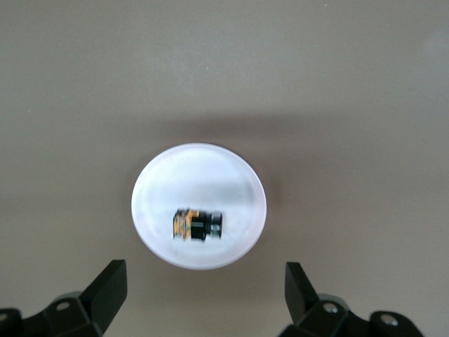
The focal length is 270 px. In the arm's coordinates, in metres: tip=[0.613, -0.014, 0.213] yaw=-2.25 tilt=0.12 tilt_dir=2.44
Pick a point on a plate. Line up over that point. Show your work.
Plate: at (203, 172)
Going straight down, the gripper lands at: (217, 175)
Offset right in the picture: about -0.019 m
Offset up in the picture: about 0.005 m
Picture right, in the arm's axes = (cos(yaw), sin(yaw)) = (cos(-2.25), sin(-2.25)) = (-0.628, -0.778)
Picture up, in the arm's axes = (-sin(yaw), cos(yaw)) = (0.778, -0.628)
Move = offset right * picture right + offset up * picture up = -0.019 * (-0.628, -0.778) + 0.005 * (0.778, -0.628) = (0.016, 0.012) m
New position = tip + move = (0.613, -0.014) + (0.016, 0.012) = (0.629, -0.002) m
Distance to move = sqrt(0.016^2 + 0.012^2) = 0.02000 m
Lined up before moving (within 0.02 m)? 0.02000 >= 0.02, so no
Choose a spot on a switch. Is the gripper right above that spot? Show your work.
Switch: at (197, 225)
Going straight down, the gripper lands at: (217, 175)
Offset right in the picture: about -0.028 m
Offset up in the picture: about -0.062 m
Picture right, in the arm's axes = (cos(yaw), sin(yaw)) = (cos(-2.25), sin(-2.25)) = (-0.628, -0.778)
Picture up, in the arm's axes = (-sin(yaw), cos(yaw)) = (0.778, -0.628)
Move = offset right * picture right + offset up * picture up = -0.028 * (-0.628, -0.778) + (-0.062) * (0.778, -0.628) = (-0.031, 0.061) m
New position = tip + move = (0.613, -0.014) + (-0.031, 0.061) = (0.582, 0.047) m
Distance to move = sqrt((-0.031)^2 + 0.061^2) = 0.068 m
Lined up (within 0.02 m)? 0.068 >= 0.02, so no
